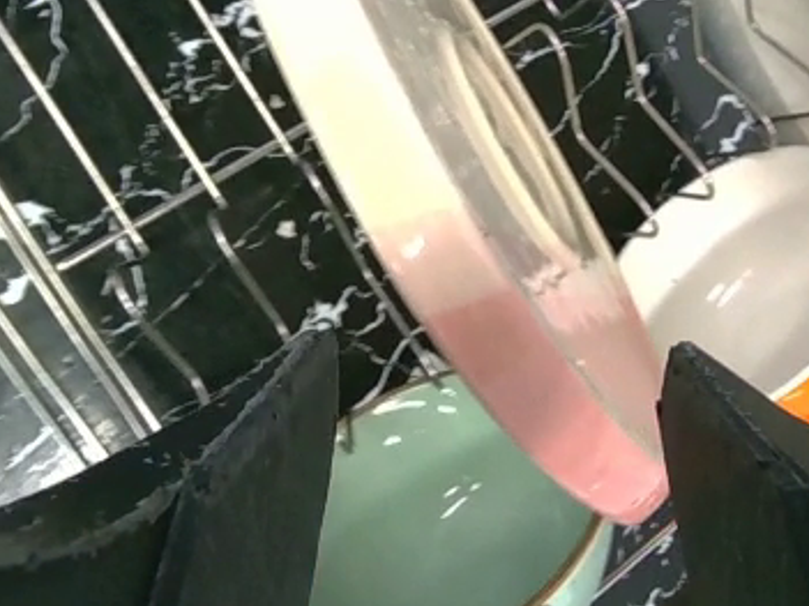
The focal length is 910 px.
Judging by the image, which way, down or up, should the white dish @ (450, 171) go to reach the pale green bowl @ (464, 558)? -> Down
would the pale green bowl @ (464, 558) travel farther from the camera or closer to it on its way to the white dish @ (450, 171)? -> Closer
